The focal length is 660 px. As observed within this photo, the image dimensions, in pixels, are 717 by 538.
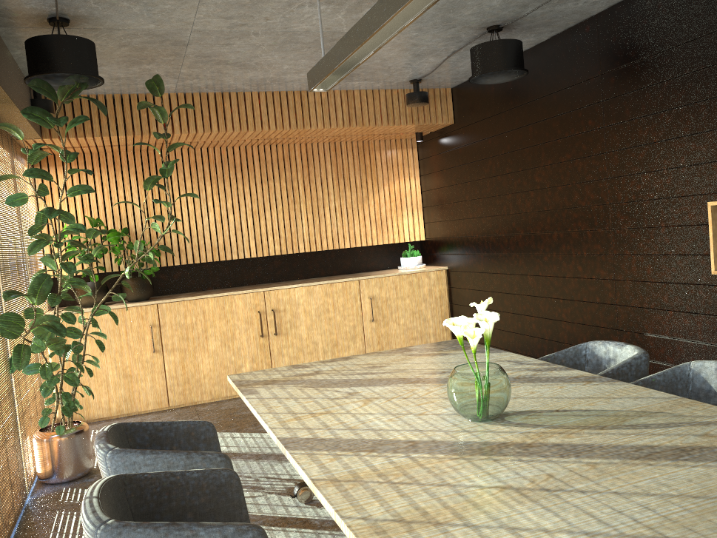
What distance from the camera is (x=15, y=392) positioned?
5.12m

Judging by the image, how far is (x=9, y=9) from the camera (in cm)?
432

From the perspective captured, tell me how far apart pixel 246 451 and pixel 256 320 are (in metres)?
2.34

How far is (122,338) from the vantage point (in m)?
7.40

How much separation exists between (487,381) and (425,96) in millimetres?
5137

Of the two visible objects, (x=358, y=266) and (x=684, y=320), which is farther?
(x=358, y=266)

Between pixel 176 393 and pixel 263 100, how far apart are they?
3494 mm

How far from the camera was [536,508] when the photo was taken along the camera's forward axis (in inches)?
80.4

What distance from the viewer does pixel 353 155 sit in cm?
892

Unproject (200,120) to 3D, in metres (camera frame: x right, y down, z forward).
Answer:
(-1.71, -1.60, 7.12)

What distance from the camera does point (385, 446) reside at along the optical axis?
276 centimetres

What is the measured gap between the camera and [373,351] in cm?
840

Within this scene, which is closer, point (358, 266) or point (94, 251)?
point (94, 251)

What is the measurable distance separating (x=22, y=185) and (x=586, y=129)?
218 inches

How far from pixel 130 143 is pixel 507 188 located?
4203mm

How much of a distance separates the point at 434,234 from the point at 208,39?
4509 mm

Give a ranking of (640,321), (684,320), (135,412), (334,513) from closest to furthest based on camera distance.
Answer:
(334,513), (684,320), (640,321), (135,412)

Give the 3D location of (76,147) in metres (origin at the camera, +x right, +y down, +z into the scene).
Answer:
(-3.14, -1.35, 7.35)

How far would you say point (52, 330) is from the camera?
4.61m

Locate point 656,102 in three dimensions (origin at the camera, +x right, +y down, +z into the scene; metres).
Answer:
(2.30, -1.28, 5.05)

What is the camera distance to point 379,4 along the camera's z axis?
11.1 ft

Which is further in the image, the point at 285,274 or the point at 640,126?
the point at 285,274

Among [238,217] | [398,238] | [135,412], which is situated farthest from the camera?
[398,238]
